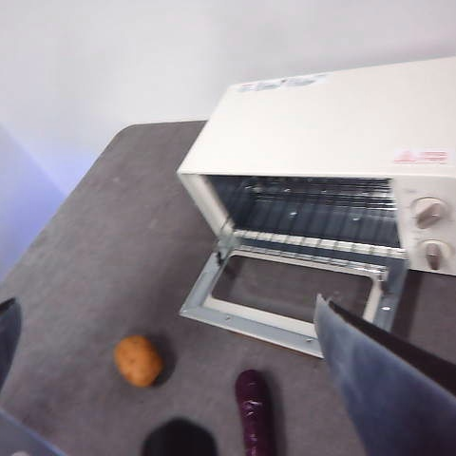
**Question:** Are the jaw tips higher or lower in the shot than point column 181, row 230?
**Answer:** lower

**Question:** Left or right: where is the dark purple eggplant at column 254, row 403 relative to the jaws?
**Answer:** right

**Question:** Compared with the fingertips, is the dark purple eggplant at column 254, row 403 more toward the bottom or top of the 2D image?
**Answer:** bottom

